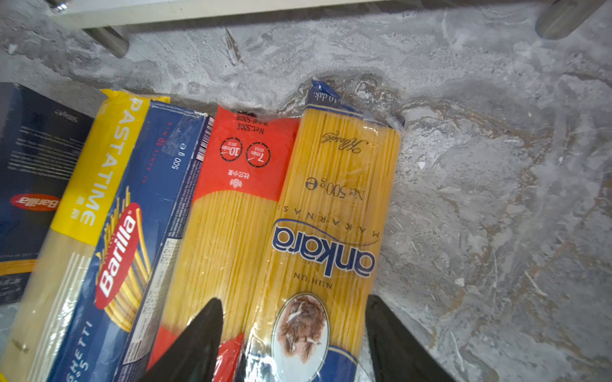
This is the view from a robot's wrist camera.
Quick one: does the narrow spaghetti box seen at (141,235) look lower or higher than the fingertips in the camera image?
higher

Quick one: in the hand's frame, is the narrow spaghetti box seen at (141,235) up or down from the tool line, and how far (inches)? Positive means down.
1.0

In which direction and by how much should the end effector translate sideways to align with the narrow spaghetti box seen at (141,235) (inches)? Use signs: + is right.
-4.8

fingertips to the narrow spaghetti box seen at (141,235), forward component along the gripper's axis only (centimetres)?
8.0

